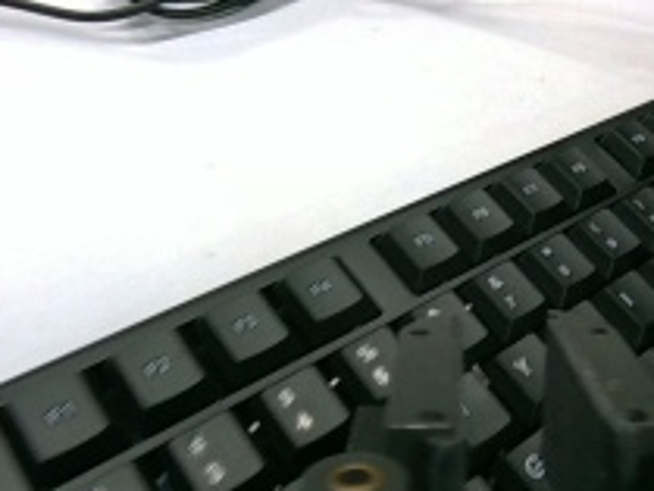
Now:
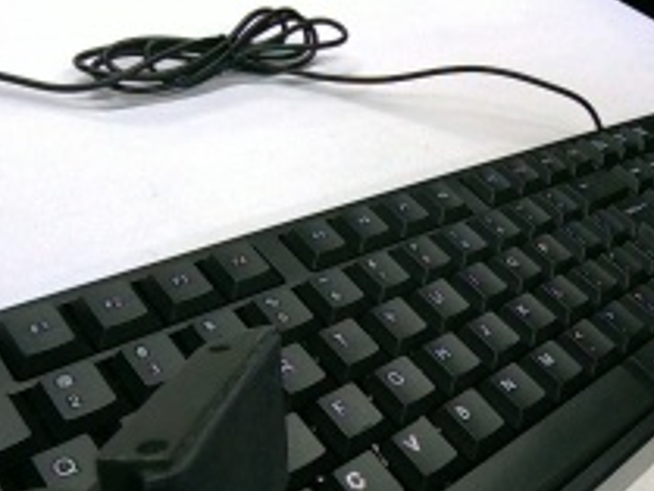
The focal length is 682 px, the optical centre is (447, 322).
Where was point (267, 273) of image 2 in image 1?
[358, 305]
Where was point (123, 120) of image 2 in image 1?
[167, 56]
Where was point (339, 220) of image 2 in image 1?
[448, 213]
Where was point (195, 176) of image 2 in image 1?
[258, 136]
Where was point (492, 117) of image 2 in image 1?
[622, 33]
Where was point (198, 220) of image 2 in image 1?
[264, 202]
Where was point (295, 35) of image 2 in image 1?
out of view
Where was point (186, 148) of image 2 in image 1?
[245, 95]
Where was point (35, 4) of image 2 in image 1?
out of view
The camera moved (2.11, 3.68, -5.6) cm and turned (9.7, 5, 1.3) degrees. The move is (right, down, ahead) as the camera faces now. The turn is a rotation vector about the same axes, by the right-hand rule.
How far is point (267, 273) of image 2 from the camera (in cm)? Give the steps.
Match in image 1: (358, 305)
Lens distortion: small
Corrected for the turn = (358, 305) rotated by (-9.7, -5, -1.3) degrees = (296, 425)
Parallax in y = 425 - 273 = 152 px
Pixels from centre = 425 - 322 = 103 px
Depth = (focal length * move down - pixels from centre * move ahead) / parallax = (682 * 3.68 - 103 * (-5.6)) / 152 = (2509.76 - (-576.8)) / 152 = 3086.56 / 152 = 20.3 cm
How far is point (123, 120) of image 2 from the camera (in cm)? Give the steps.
Match in image 1: (167, 56)
Lens distortion: small
Corrected for the turn = (167, 56) rotated by (-9.7, -5, -1.3) degrees = (106, 181)
Parallax in y = 181 - 120 = 61 px
Pixels from centre = 181 - 322 = -141 px
Depth = (focal length * move down - pixels from centre * move ahead) / parallax = (682 * 3.68 - (-141) * (-5.6)) / 61 = (2509.76 - 789.6) / 61 = 1720.16 / 61 = 28.2 cm
